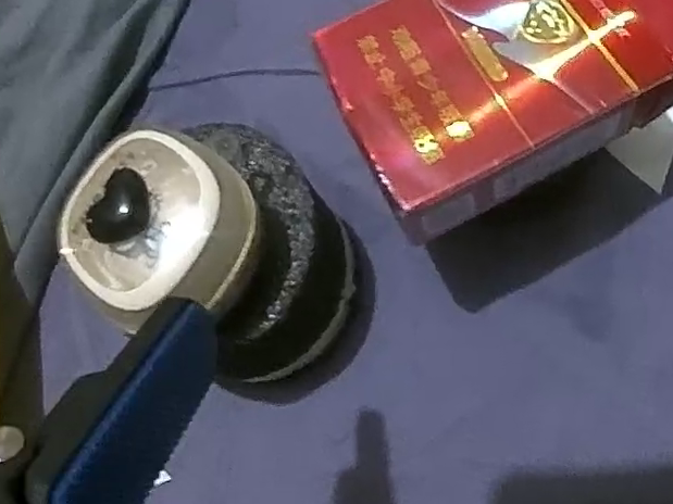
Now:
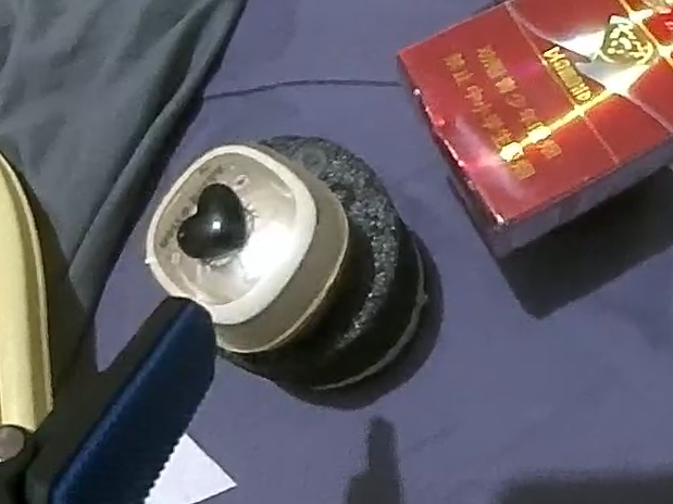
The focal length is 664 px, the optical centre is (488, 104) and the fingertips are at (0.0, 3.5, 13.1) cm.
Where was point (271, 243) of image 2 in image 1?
[174, 229]
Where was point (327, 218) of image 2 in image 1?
[232, 203]
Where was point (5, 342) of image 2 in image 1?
out of view
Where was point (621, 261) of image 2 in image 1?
[559, 251]
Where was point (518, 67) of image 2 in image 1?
[432, 48]
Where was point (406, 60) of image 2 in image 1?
[320, 42]
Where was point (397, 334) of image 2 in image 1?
[322, 325]
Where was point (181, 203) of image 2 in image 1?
[92, 189]
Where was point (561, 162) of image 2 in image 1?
[471, 145]
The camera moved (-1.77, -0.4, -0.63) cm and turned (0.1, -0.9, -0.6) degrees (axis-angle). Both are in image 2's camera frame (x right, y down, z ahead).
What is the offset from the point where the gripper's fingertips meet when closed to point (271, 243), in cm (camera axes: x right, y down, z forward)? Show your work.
Same point in image 1: (174, 229)
Lens distortion: too large to triangulate
Depth: about 13.3 cm
Right of the camera: about -4.6 cm
Down from the camera: about 3.0 cm
Offset = (right, down, depth) - fingertips = (-4.6, 3.0, 13.3) - (0.0, 3.5, 13.1) = (-4.6, -0.5, 0.2) cm
If I closed now, would that point be between the fingertips? maybe
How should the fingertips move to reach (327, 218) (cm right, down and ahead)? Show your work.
Same point in image 1: (232, 203)
Lens distortion: too large to triangulate
Depth: about 14.1 cm
Right of the camera = (x - centre x) * depth / focal length = (327 - 488) * 14.1 / 664 = -3.4 cm
Down from the camera = (y - centre y) * depth / focal length = (218 - 104) * 14.1 / 664 = 2.4 cm
Offset = (right, down, depth) - fingertips = (-3.4, 2.4, 14.1) - (0.0, 3.5, 13.1) = (-3.4, -1.1, 1.0) cm
If I closed now, would that point be between the fingertips? maybe
